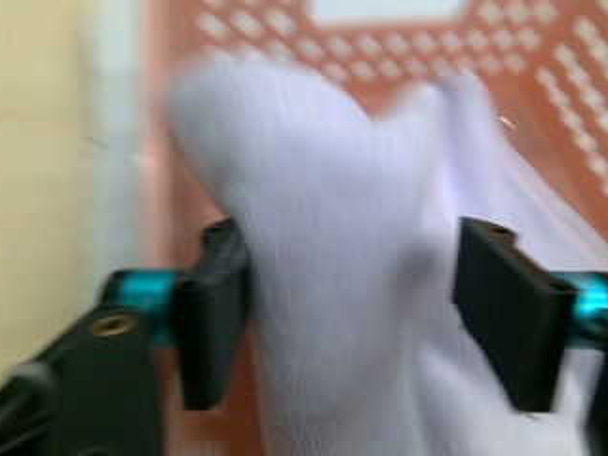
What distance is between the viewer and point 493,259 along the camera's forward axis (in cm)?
8.6

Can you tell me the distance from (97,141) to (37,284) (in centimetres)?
8.0

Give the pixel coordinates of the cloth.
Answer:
(339, 285)

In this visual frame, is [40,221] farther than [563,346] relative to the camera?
Yes

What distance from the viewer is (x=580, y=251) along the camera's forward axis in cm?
20.3

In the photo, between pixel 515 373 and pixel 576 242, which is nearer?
pixel 515 373

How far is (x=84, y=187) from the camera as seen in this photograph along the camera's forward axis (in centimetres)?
20.7

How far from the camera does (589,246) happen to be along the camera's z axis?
0.672 ft

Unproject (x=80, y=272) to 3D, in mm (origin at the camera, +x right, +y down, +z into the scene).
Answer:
(-100, 20, 186)

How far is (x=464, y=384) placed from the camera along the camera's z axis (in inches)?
6.11

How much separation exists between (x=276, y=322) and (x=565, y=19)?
0.221m

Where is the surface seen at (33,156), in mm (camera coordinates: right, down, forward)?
(-139, -37, 213)

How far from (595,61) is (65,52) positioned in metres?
0.292

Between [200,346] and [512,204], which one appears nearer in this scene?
[200,346]

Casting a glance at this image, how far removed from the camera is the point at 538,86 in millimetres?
234

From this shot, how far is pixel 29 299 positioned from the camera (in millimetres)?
180

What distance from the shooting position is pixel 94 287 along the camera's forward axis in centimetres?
18.3
